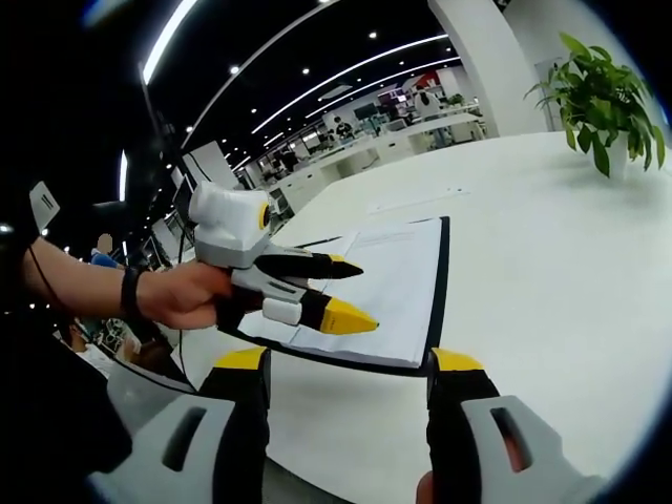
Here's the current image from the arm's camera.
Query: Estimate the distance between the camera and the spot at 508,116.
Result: 158.6 cm.
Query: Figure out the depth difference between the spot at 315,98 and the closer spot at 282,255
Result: 462.8 cm.
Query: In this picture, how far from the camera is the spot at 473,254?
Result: 29.2 cm.
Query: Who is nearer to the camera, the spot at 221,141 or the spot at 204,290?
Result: The spot at 204,290.
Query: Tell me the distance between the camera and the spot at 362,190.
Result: 83.2 cm.
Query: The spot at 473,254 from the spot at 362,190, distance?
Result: 61.0 cm.
